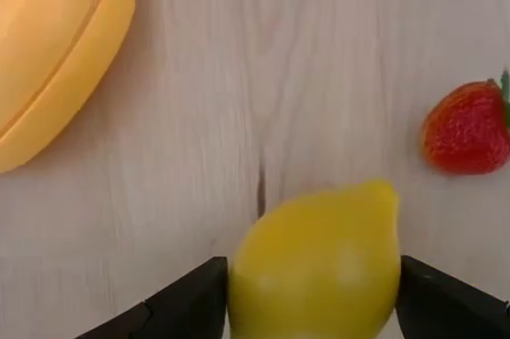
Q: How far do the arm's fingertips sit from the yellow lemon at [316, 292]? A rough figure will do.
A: 2cm
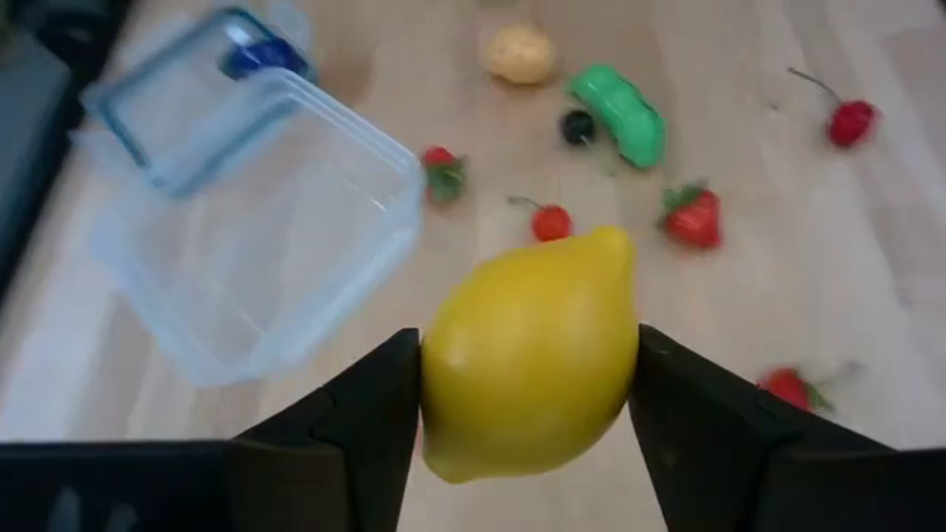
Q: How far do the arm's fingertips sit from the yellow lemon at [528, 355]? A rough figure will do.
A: 3cm
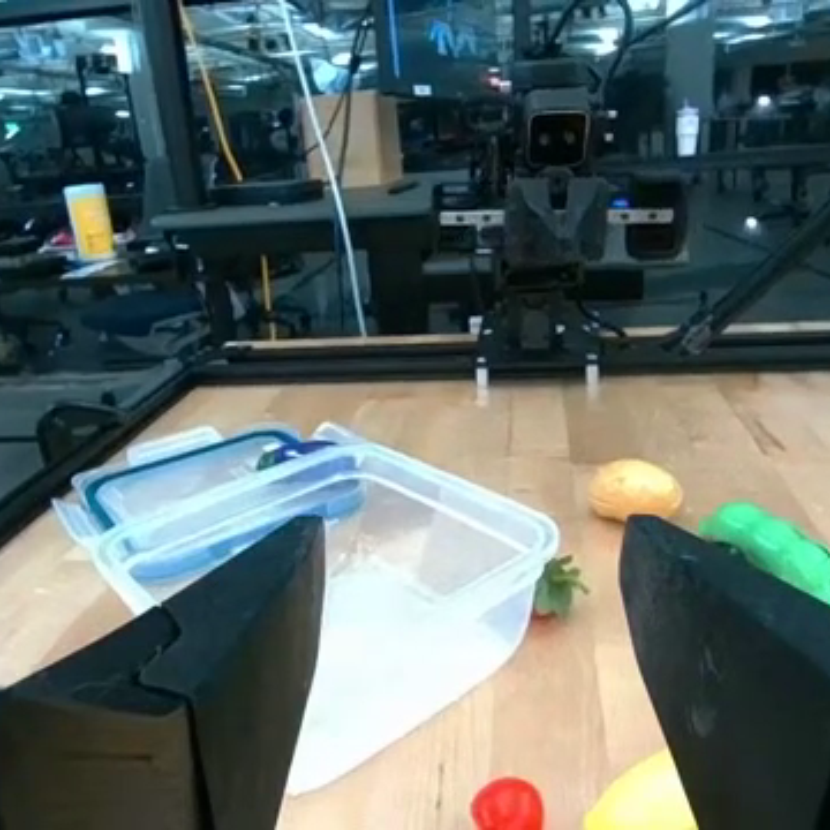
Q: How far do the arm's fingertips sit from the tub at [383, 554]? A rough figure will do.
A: 34cm
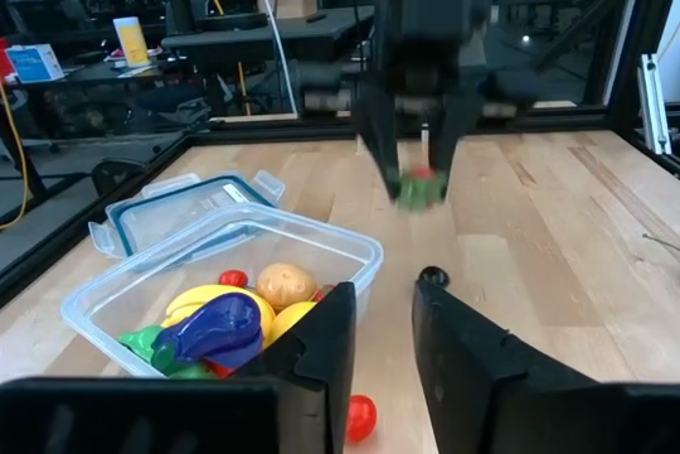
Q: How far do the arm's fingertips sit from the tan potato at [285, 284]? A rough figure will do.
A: 22cm
